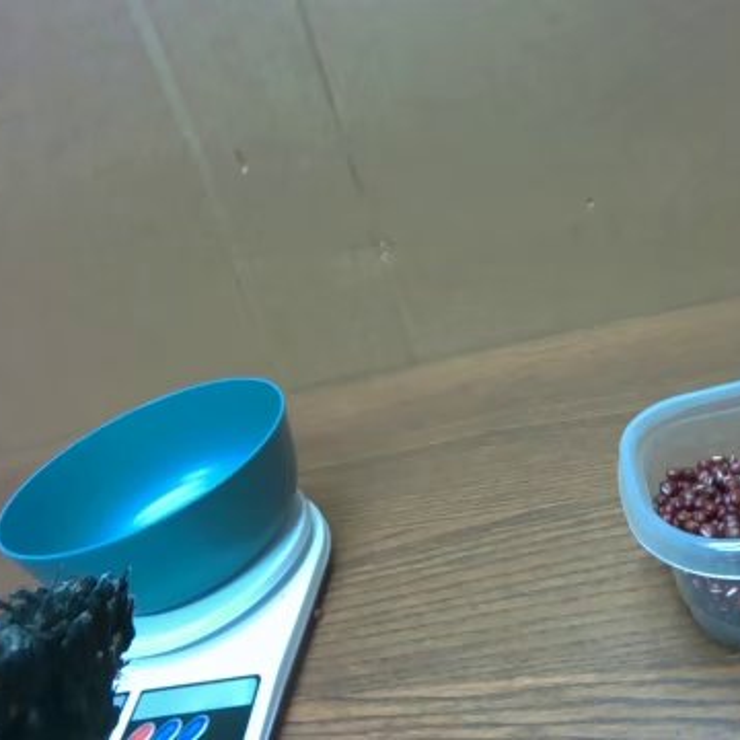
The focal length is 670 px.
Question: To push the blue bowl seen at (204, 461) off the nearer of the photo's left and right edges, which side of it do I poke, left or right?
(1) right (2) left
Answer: 1

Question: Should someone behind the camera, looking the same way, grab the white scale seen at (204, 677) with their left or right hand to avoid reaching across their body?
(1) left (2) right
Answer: 1

